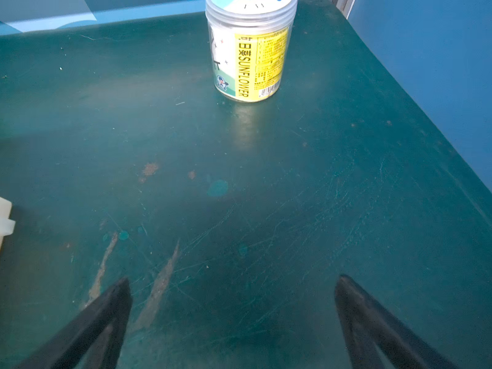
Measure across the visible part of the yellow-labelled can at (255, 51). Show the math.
Actual size ≈ 7.6 cm
Opposite edges: (211, 51), (286, 51)
Size in the image = 286 - 211 = 75 px
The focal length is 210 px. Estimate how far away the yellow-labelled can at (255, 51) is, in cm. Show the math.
Distance = focal length * actual size / size in the image = 210 * 7.6 / 75 = 21.3 cm
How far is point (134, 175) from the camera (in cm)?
19.6
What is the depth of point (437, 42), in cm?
24.7
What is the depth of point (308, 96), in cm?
24.1
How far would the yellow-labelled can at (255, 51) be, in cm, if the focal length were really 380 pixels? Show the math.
Distance = focal length * actual size / size in the image = 380 * 7.6 / 75 = 38.5 cm
